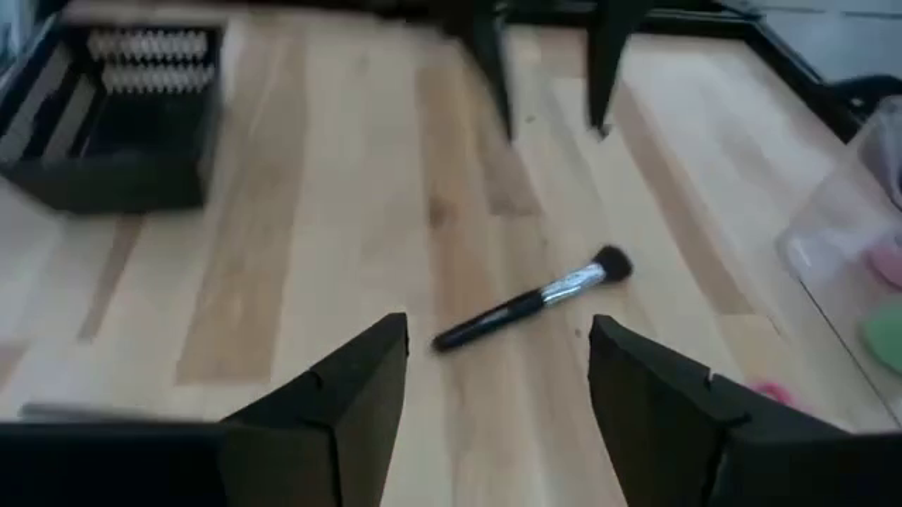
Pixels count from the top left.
claw tip to the silver ferrule distance (m) = 0.189
camera-to-basket located at (110, 100) distance (m) = 0.347
the basket located at (110, 100) L-R distance from jaws (m; use signs: + is right) = -0.272
wrist frame vert delta from the gripper axis to the basket located at (110, 100) (m; count down as positive) = -0.044
